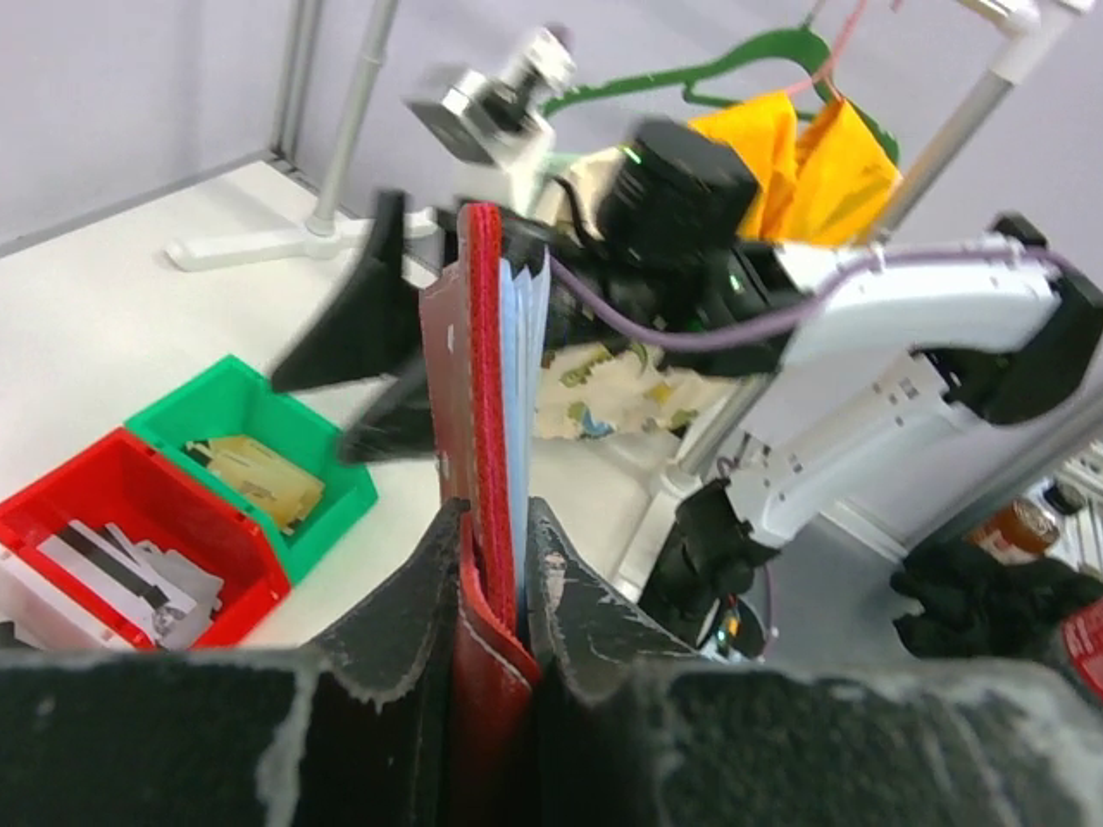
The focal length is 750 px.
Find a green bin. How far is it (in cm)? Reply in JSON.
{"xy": [223, 404], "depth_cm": 65.9}
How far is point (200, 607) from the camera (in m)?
0.57
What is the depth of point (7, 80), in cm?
67.7
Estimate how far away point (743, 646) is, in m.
0.74
